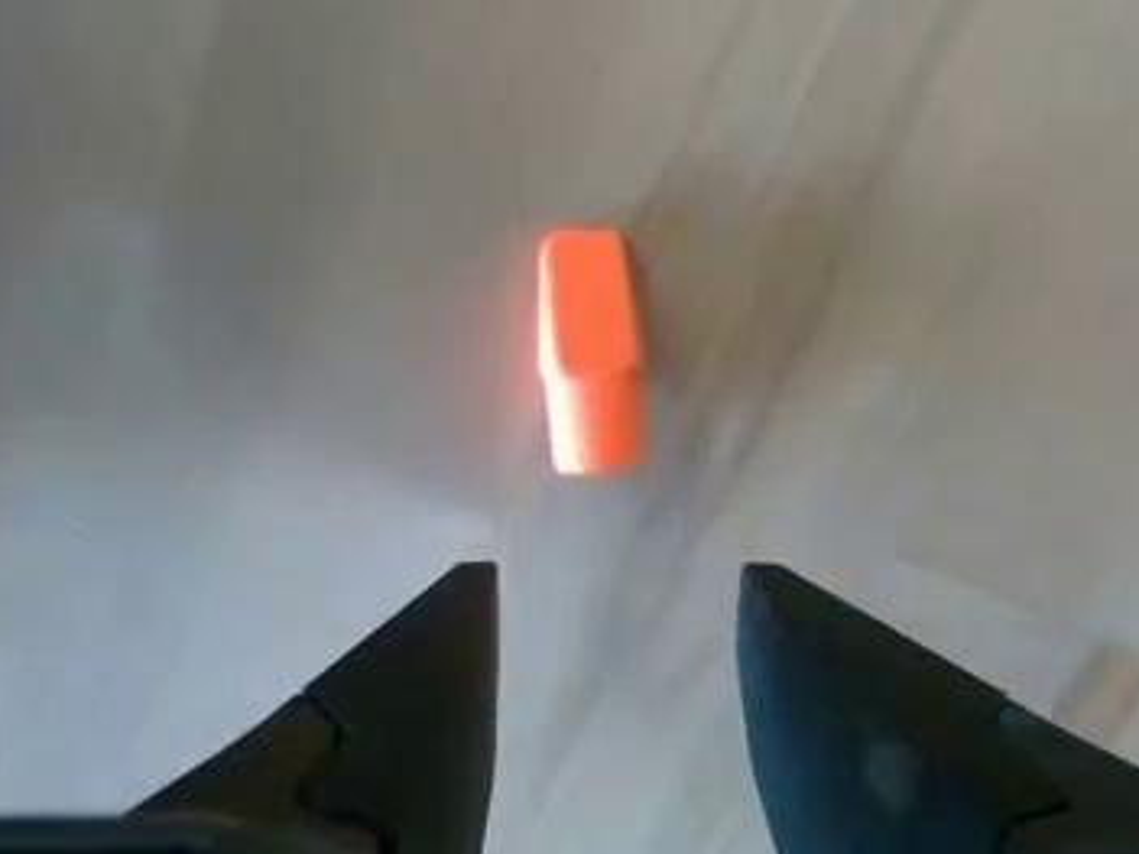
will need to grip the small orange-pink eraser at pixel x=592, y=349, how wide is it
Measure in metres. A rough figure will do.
0.01m
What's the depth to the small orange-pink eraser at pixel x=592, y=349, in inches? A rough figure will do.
I'd estimate 4in.
